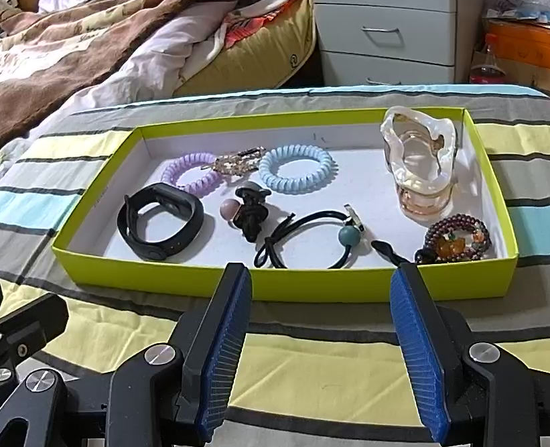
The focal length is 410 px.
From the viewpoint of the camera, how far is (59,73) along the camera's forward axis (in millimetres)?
830

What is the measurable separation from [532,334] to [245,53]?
0.900 meters

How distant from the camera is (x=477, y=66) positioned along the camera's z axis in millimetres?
943

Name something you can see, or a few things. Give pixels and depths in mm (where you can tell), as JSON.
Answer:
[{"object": "black hair elastic", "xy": [315, 238], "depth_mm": 256}, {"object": "bead bracelet", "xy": [455, 238]}, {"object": "blue coil hair tie", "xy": [298, 168]}, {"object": "lime-green tray", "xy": [281, 283], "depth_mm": 212}, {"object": "black wristband", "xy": [161, 222], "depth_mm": 292}]

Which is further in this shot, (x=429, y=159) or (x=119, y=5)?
(x=119, y=5)

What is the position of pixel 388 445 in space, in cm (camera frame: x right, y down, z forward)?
(4.7, 10.0, 16.0)

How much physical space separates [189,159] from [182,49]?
0.579m

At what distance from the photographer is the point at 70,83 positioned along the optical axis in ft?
2.473

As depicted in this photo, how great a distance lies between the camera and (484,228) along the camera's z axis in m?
0.228

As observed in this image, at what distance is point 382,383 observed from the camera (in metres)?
0.183

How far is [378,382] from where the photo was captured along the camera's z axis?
7.22 inches

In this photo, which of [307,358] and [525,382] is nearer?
[525,382]

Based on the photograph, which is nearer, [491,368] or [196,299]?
[491,368]

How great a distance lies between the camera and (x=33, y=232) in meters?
0.315

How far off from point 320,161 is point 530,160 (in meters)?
0.164

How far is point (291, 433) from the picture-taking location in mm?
173

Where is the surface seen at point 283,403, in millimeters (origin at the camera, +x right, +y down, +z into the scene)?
(2, 87, 185)

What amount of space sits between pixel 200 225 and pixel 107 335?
96 mm
